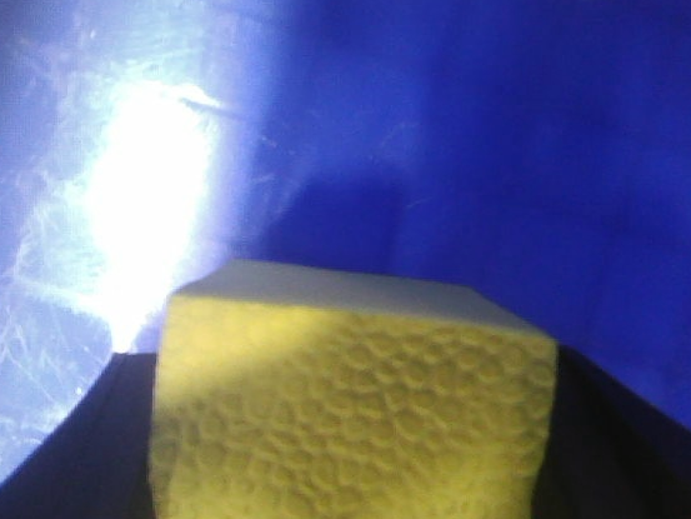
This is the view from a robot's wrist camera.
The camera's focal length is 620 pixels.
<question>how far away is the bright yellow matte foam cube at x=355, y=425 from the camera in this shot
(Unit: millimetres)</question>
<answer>86 millimetres</answer>
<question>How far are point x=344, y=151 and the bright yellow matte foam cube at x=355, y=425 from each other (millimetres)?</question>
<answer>75 millimetres</answer>
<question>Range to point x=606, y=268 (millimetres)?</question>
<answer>149 millimetres</answer>
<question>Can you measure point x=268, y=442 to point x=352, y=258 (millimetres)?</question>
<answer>72 millimetres</answer>
